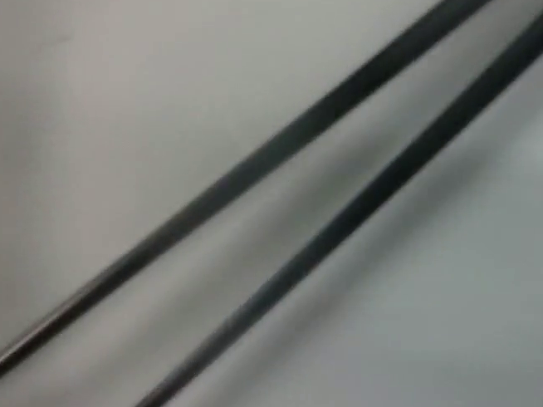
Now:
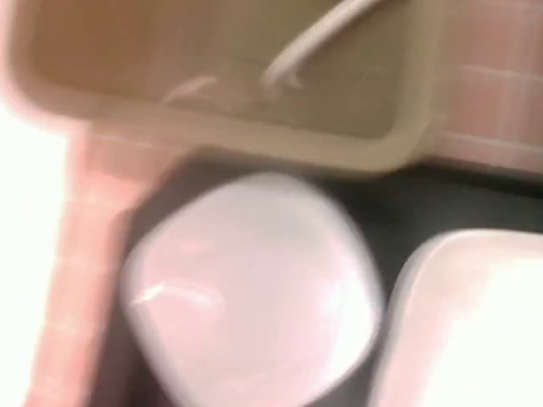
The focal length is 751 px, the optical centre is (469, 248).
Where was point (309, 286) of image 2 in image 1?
out of view
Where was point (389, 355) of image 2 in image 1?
out of view
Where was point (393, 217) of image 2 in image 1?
out of view
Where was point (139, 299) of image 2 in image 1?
out of view
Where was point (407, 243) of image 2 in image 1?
out of view
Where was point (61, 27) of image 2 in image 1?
out of view
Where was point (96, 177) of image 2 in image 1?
out of view
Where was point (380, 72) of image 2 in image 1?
out of view
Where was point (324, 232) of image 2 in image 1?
out of view
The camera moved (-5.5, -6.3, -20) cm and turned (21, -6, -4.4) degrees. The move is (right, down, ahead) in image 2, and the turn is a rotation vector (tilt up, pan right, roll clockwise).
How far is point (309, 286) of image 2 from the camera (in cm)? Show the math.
Same point in image 1: out of view, so can't triangulate
Depth ≈ 41.2 cm
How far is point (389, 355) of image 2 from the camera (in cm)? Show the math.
Same point in image 1: out of view, so can't triangulate
Depth ≈ 39.0 cm
